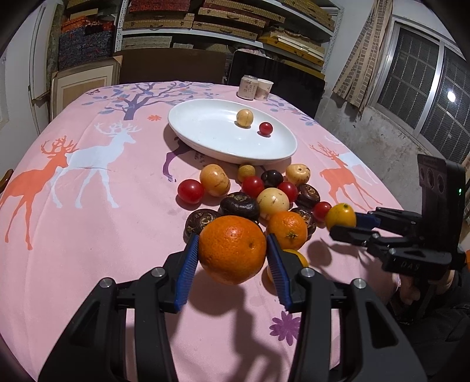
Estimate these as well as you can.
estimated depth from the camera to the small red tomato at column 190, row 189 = 198 millimeters
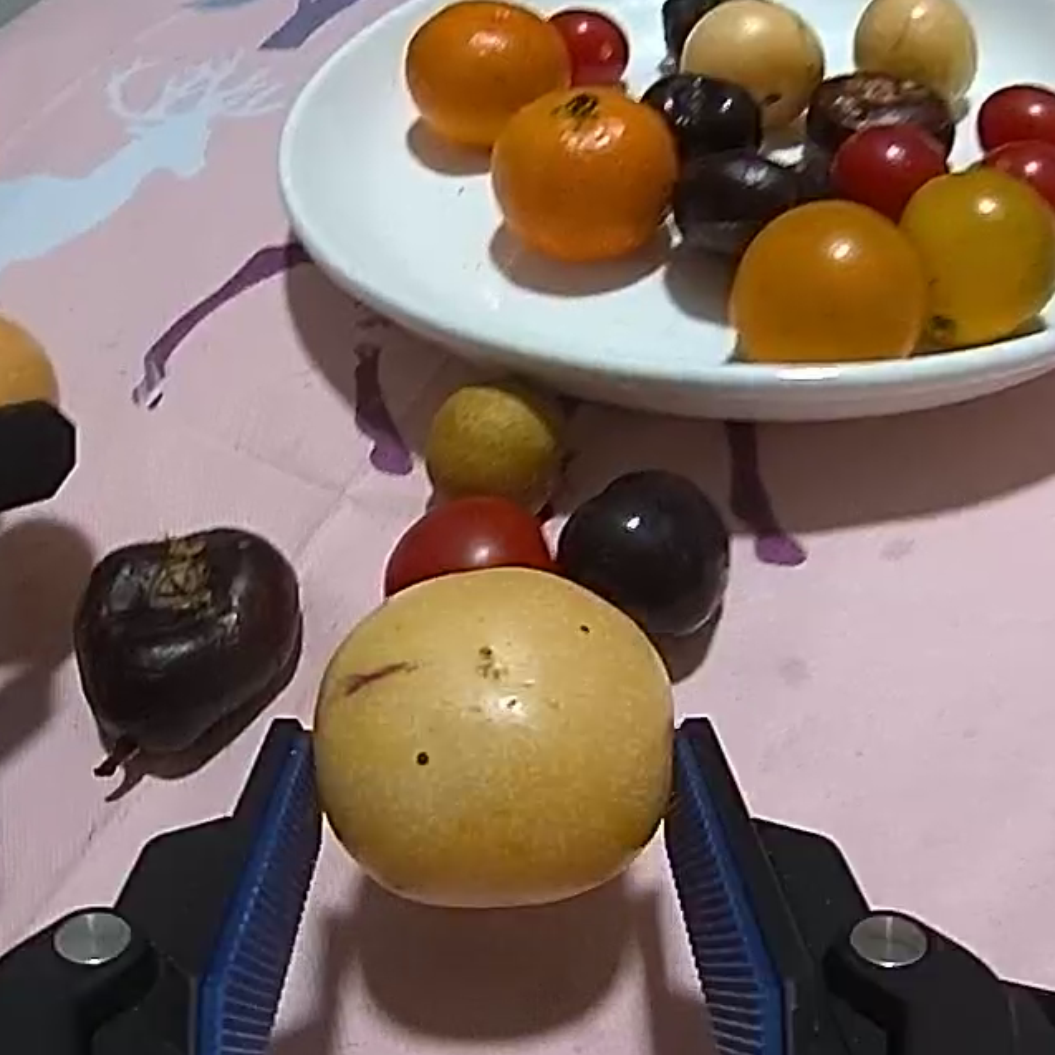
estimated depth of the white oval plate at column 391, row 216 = 268 millimeters
